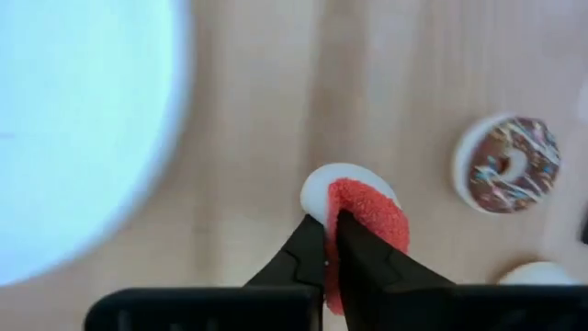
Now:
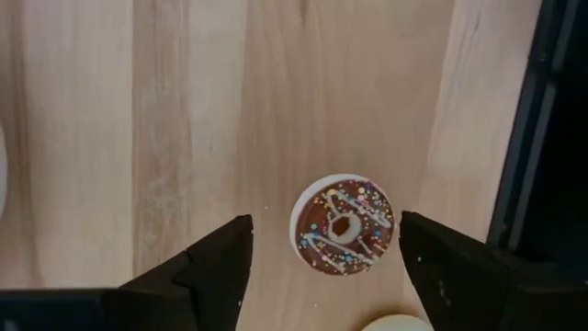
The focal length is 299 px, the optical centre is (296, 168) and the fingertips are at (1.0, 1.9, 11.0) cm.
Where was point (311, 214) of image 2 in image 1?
[488, 147]
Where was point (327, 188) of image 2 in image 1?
[502, 122]
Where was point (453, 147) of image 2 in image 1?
out of view
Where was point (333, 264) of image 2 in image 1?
[503, 199]
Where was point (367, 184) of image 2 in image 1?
[540, 120]
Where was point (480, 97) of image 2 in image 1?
out of view
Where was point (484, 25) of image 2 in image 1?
out of view
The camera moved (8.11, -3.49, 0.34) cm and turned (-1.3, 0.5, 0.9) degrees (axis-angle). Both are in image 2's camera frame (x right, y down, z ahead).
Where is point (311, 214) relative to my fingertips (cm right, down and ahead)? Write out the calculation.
Same point in image 1: (488, 147)
Lens distortion: small
Without the rotation = (488, 147) rotated by (1.3, -0.5, -0.9) degrees = (484, 137)
Disparity in x = 484 - 311 = 173 px
Pixels from centre = 484 - 296 = 188 px
Depth = (focal length * move right - pixels from centre * move ahead) / disparity = (299 * 8.11 - 188 * 0.34) / 173 = (2424.89 - 63.92) / 173 = 2360.97 / 173 = 13.6 cm
Right of the camera = (x - centre x) * depth / focal length = (311 - 296) * 13.6 / 299 = 0.7 cm
Down from the camera = (y - centre y) * depth / focal length = (214 - 168) * 13.6 / 299 = 2.1 cm
Offset = (right, down, depth) - fingertips = (0.7, 2.1, 13.6) - (1.0, 1.9, 11.0) = (-0.3, 0.2, 2.6) cm
Between the fingers? no
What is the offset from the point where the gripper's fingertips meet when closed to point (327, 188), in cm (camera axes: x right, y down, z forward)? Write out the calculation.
Same point in image 1: (502, 122)
Lens distortion: small
Without the rotation = (502, 122) rotated by (1.3, -0.5, -0.9) degrees = (498, 112)
Disparity in x = 498 - 327 = 171 px
Pixels from centre = 498 - 296 = 202 px
Depth = (focal length * move right - pixels from centre * move ahead) / disparity = (299 * 8.11 - 202 * 0.34) / 171 = (2424.89 - 68.68) / 171 = 2356.21 / 171 = 13.8 cm
Right of the camera = (x - centre x) * depth / focal length = (327 - 296) * 13.8 / 299 = 1.4 cm
Down from the camera = (y - centre y) * depth / focal length = (188 - 168) * 13.8 / 299 = 0.9 cm
Offset = (right, down, depth) - fingertips = (1.4, 0.9, 13.8) - (1.0, 1.9, 11.0) = (0.4, -1.0, 2.8) cm
Between the fingers? no
